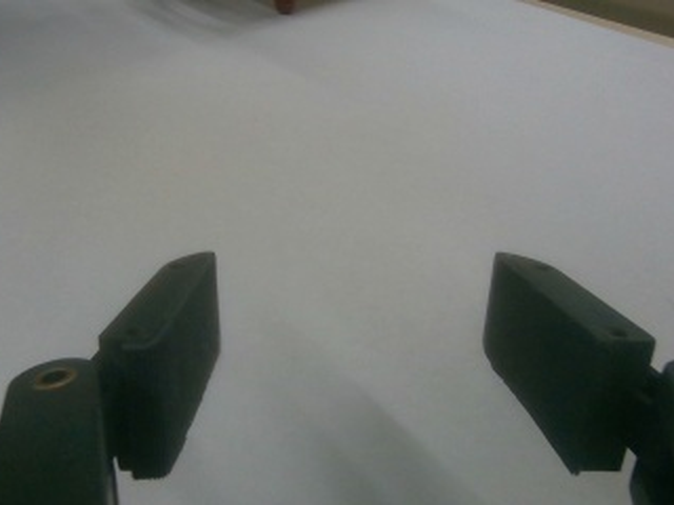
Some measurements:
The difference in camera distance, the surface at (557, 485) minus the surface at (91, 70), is -5.7 inches.
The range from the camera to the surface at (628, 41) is 14.4 inches.
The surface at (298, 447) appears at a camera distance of 5.3 inches.
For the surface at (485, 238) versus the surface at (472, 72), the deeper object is the surface at (472, 72).
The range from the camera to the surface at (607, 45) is 14.2 inches.
